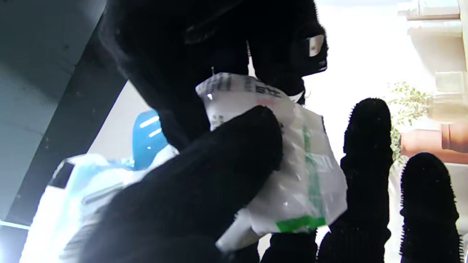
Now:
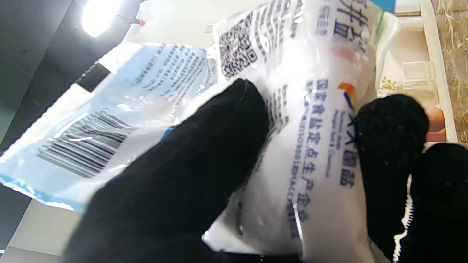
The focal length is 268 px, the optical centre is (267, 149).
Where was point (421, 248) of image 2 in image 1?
on the gripper
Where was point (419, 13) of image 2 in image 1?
[458, 16]
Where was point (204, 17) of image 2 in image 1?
hidden
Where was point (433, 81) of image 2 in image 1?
out of view
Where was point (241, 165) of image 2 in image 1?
moved
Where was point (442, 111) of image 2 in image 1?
out of view
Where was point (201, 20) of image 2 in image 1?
hidden
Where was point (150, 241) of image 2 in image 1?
on the gripper
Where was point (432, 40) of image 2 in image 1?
out of view
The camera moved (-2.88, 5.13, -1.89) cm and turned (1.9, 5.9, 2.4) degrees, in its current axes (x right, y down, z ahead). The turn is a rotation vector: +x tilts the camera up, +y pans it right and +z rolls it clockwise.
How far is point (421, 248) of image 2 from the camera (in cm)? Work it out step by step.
Same point in image 1: it moves with the camera, so can't triangulate
Estimated depth ≈ 9.3 cm
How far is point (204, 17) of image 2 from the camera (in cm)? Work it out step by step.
Same point in image 1: hidden, so can't triangulate
Estimated depth ≈ 116.3 cm
